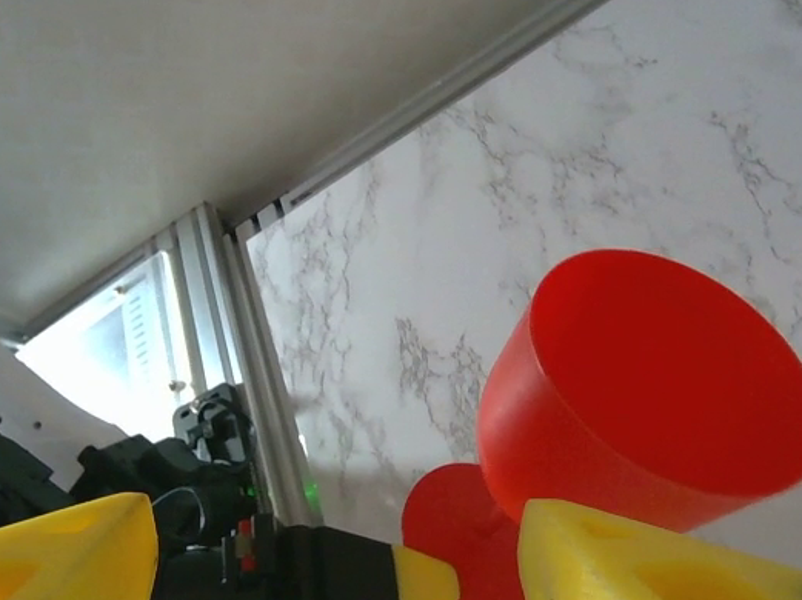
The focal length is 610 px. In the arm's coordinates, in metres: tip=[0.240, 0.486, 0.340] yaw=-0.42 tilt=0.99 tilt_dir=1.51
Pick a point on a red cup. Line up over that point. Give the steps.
Red cup: pixel (695, 379)
Spot straight below the gripper: (601, 579)
Error right in the picture ≈ 0.059 m
Error up in the picture ≈ 0.045 m
Picture right, in the arm's axes = (cos(yaw), sin(yaw)) = (cos(-0.42), sin(-0.42)) = (0.913, -0.408)
Picture up, in the arm's axes = (-sin(yaw), cos(yaw)) = (0.408, 0.913)
Move = error right · picture right + error up · picture up = 0.059 · (0.913, -0.408) + 0.045 · (0.408, 0.913) = (0.072, 0.017) m
Goal = tip + move = (0.240, 0.486) + (0.072, 0.017) = (0.312, 0.503) m
Length of the move = √(0.072² + 0.017²) = 0.074 m
Lined up before moving (within 0.02 m)? 0.074 ≥ 0.02, so no
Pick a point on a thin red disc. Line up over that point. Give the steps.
Thin red disc: pixel (454, 525)
Spot straight below the gripper: (601, 579)
Error right in the picture ≈ -0.049 m
Error up in the picture ≈ 0.021 m
Picture right, in the arm's axes = (cos(yaw), sin(yaw)) = (cos(-0.42), sin(-0.42)) = (0.913, -0.408)
Picture up, in the arm's axes = (-sin(yaw), cos(yaw)) = (0.408, 0.913)
Move = error right · picture right + error up · picture up = -0.049 · (0.913, -0.408) + 0.021 · (0.408, 0.913) = (-0.036, 0.039) m
Goal = tip + move = (0.240, 0.486) + (-0.036, 0.039) = (0.204, 0.525) m
Length of the move = √((-0.036)² + 0.039²) = 0.053 m
Lined up before moving (within 0.02 m)? 0.053 ≥ 0.02, so no
